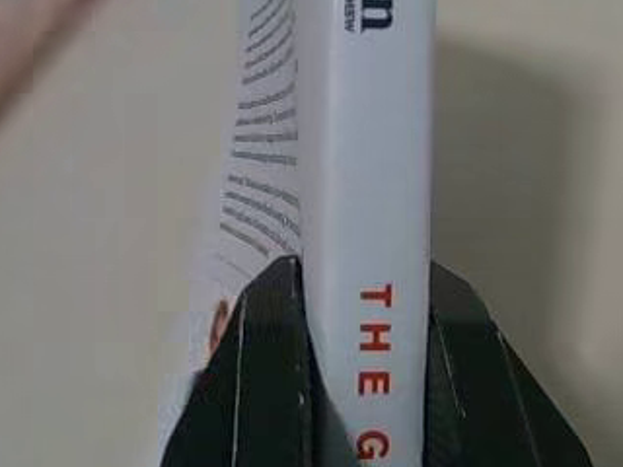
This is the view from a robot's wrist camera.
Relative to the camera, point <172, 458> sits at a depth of 7.0 cm.
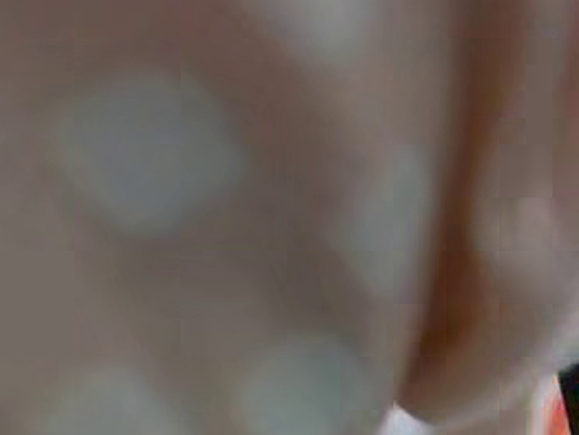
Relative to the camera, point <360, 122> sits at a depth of 6.8 cm.
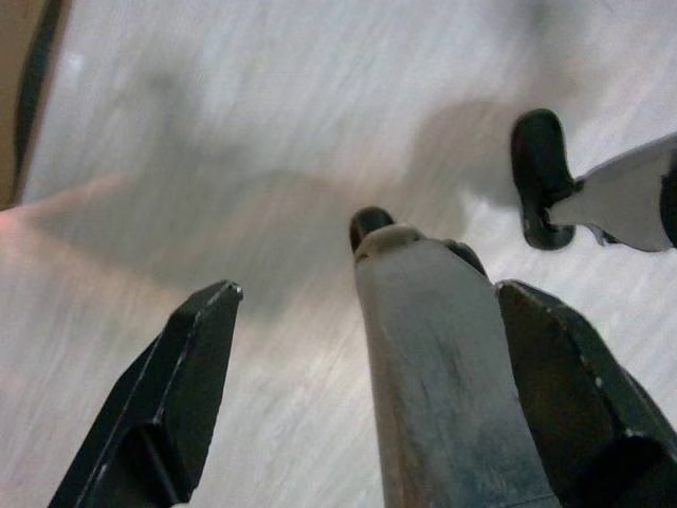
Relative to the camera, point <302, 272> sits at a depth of 55.8 cm.
